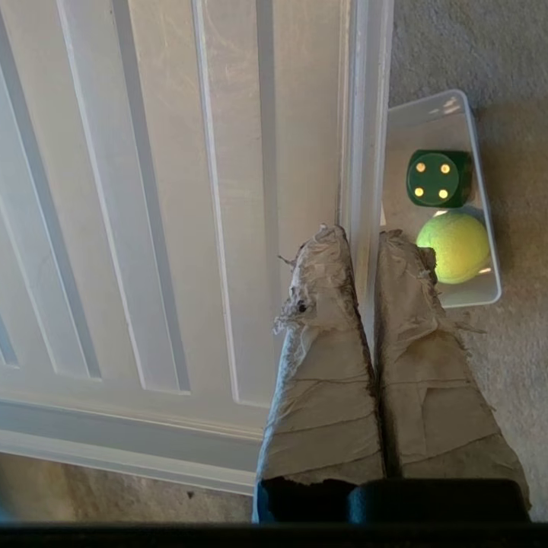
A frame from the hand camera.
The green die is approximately 5.9cm in width.
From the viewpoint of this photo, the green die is 43.8cm away.
